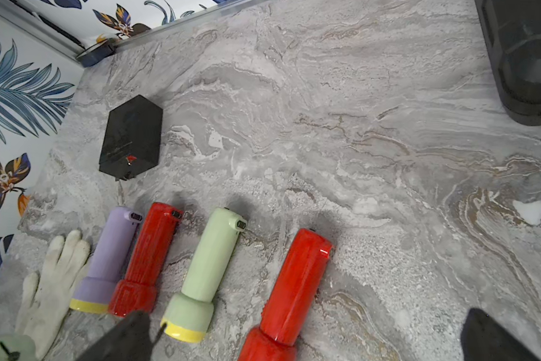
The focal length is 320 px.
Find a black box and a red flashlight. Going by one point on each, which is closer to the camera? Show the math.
Black box: pixel (131, 142), depth: about 44.7 cm
Red flashlight: pixel (267, 357), depth: about 25.7 cm
Depths: 25.7 < 44.7
Answer: red flashlight
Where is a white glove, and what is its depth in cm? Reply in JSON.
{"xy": [49, 292], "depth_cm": 47.4}
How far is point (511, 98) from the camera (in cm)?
23.2
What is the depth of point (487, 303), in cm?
23.4
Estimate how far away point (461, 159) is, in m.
0.28
